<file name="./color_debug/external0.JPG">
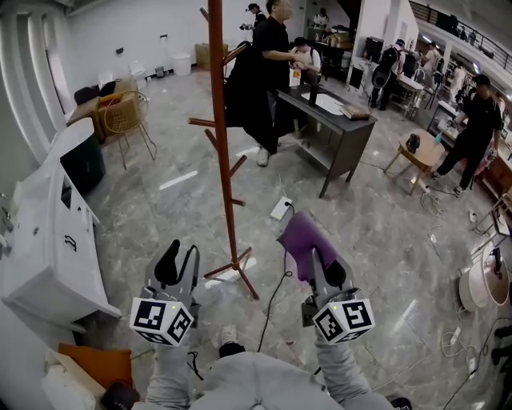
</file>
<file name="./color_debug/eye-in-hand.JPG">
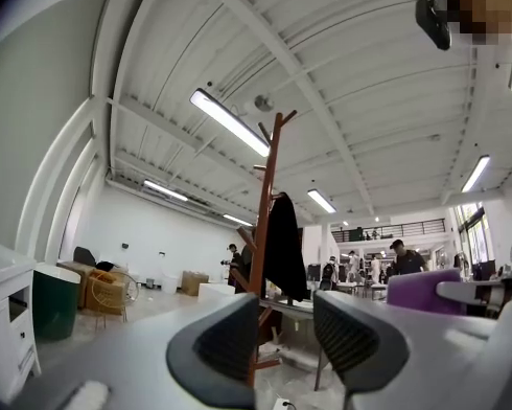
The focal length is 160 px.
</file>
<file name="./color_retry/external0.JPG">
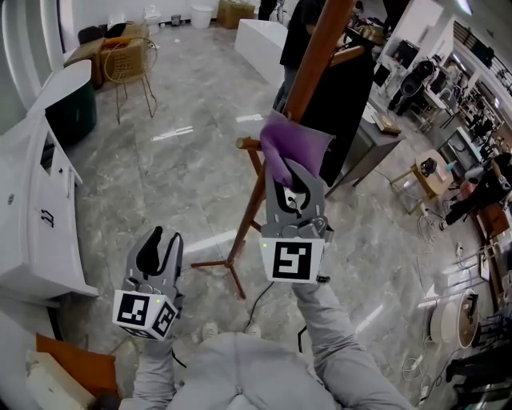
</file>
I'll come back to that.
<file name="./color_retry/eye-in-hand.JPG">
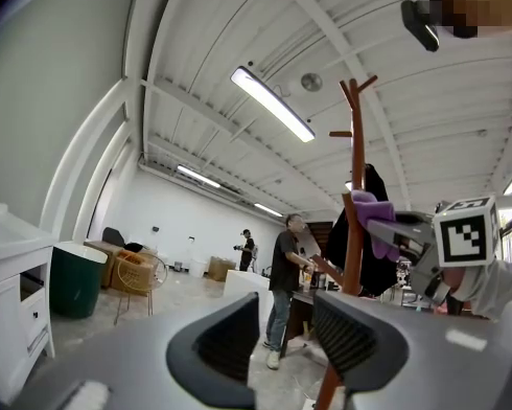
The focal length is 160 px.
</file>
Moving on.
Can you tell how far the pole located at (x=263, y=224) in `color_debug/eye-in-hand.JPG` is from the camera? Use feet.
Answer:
The depth is 1.5ft.
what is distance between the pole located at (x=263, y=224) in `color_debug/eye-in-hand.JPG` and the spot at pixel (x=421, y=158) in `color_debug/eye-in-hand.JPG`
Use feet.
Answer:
9.9ft
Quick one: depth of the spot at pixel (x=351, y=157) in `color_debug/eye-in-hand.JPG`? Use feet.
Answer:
That's 6.7ft.
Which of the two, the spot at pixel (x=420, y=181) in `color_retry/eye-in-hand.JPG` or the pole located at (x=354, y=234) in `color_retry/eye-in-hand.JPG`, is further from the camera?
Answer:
The spot at pixel (x=420, y=181) in `color_retry/eye-in-hand.JPG` is farther.
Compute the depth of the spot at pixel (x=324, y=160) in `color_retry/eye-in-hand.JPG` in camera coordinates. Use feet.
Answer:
8.5ft.
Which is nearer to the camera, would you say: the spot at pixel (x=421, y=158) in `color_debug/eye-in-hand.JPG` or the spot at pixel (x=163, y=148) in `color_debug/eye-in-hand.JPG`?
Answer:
The spot at pixel (x=421, y=158) in `color_debug/eye-in-hand.JPG`, by the look of it.
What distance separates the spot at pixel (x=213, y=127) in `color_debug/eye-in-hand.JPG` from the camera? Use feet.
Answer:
Close to 7.3ft.
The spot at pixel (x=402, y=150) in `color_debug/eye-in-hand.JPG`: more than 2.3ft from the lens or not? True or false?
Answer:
True
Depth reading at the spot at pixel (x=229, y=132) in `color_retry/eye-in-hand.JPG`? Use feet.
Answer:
7.7ft or so.
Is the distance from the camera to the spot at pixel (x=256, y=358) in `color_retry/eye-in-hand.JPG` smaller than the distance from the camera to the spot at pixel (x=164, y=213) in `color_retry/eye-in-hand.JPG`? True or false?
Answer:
True
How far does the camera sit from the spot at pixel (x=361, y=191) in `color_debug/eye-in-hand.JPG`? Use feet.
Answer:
Estimated at 8.7ft.
